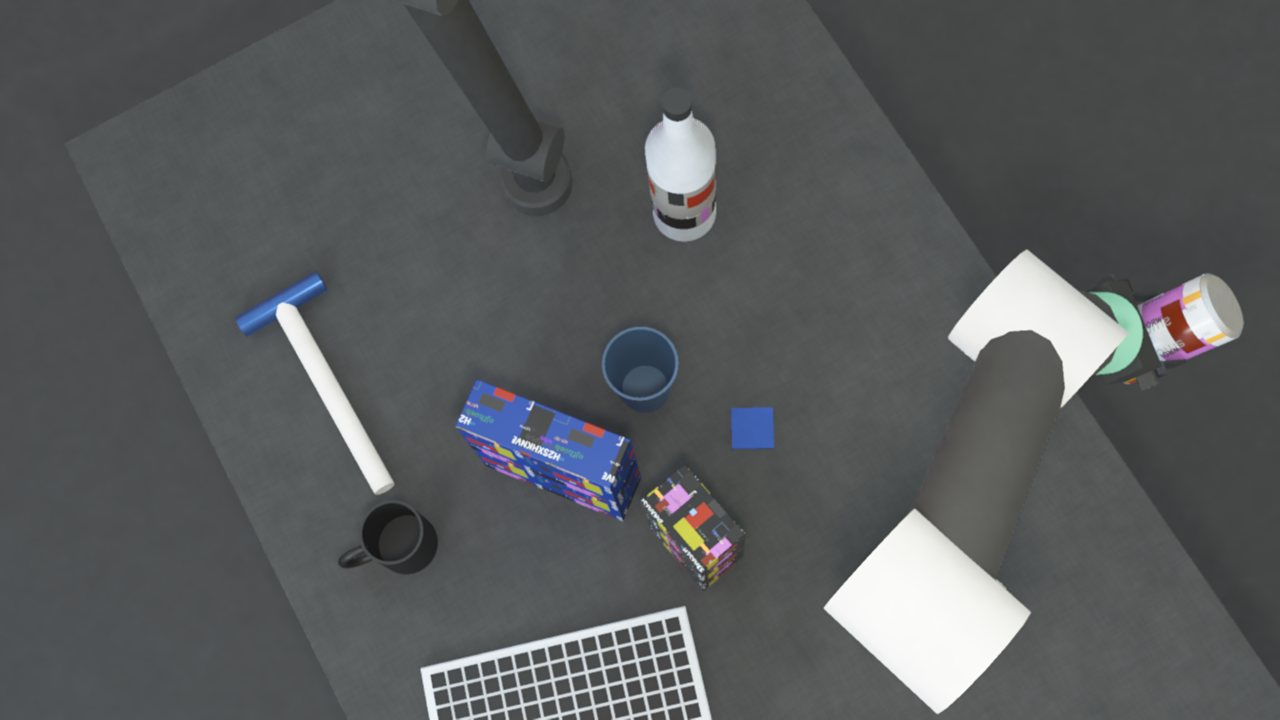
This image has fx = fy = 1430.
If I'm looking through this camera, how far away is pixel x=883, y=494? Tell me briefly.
I'd estimate 1.62 m.
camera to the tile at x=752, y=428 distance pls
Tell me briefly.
It's 1.65 m away.
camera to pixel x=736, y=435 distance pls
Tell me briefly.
Somewhere near 1.65 m.
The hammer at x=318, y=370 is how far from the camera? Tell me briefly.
Somewhere near 1.67 m.
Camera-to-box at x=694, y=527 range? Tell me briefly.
Its depth is about 1.45 m.
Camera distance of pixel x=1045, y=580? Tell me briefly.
Depth: 1.59 m.
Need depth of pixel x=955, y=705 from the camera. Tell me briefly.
Pixel x=955, y=705 sits about 1.55 m away.
